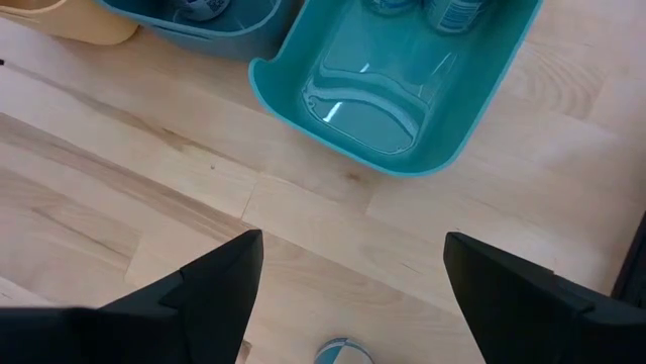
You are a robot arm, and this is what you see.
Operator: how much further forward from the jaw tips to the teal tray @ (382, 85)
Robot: ~8 in
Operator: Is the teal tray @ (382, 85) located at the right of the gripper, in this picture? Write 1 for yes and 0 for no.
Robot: 1
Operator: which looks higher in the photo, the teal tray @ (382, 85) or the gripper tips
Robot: the teal tray @ (382, 85)
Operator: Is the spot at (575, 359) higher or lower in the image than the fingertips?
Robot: lower
